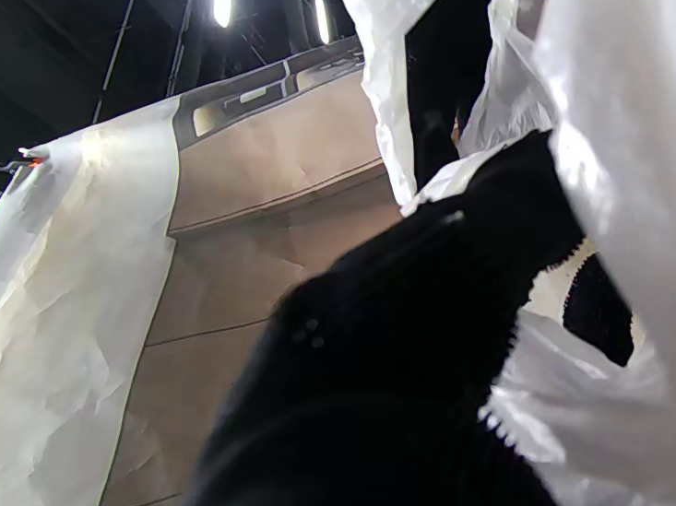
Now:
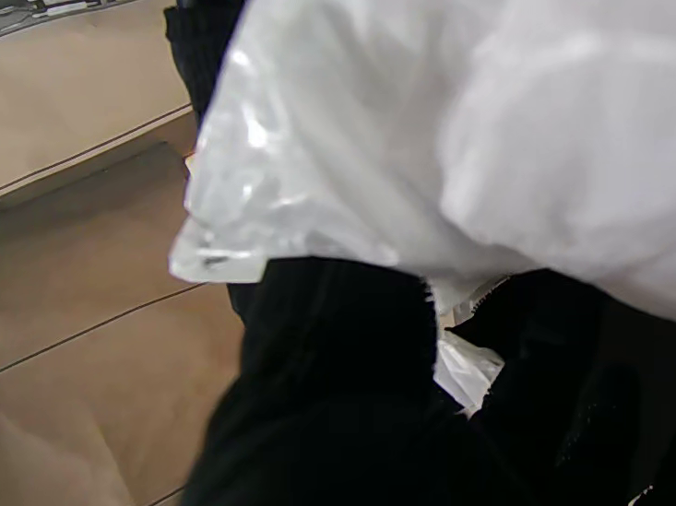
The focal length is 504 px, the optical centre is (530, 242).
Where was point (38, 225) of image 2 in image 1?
[335, 214]
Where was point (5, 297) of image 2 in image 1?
[309, 262]
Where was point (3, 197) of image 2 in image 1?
[318, 193]
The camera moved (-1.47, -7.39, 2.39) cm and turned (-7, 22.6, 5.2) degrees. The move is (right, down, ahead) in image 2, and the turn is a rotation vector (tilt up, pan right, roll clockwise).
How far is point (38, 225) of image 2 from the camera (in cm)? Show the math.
In image 1: (335, 214)
Lens distortion: too large to triangulate
Estimated depth ≈ 61.3 cm
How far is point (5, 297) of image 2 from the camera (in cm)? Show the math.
In image 1: (309, 262)
Lens distortion: too large to triangulate
Estimated depth ≈ 56.6 cm
